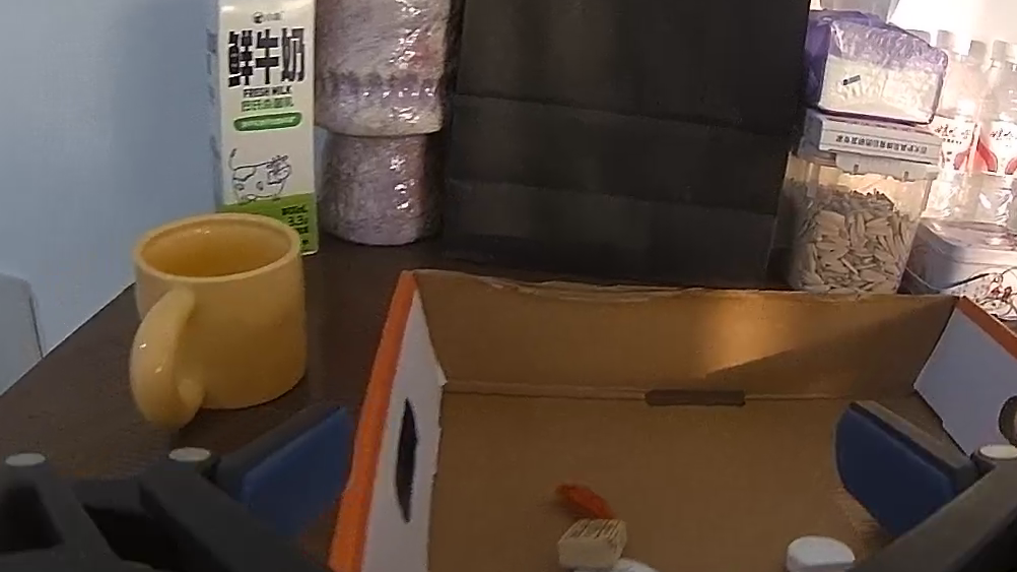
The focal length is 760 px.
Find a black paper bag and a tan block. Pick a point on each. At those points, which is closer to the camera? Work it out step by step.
Black paper bag: pixel (637, 63), depth ≈ 55.0 cm
Tan block: pixel (594, 543), depth ≈ 28.5 cm
Compare the depths: 28.5 < 55.0
Closer: tan block
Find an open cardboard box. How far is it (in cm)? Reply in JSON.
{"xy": [683, 337], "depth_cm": 41.1}
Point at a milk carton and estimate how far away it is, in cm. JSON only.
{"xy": [264, 99], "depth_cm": 49.9}
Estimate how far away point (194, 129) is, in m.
0.68
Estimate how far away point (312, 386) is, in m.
0.39
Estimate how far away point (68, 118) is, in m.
0.68
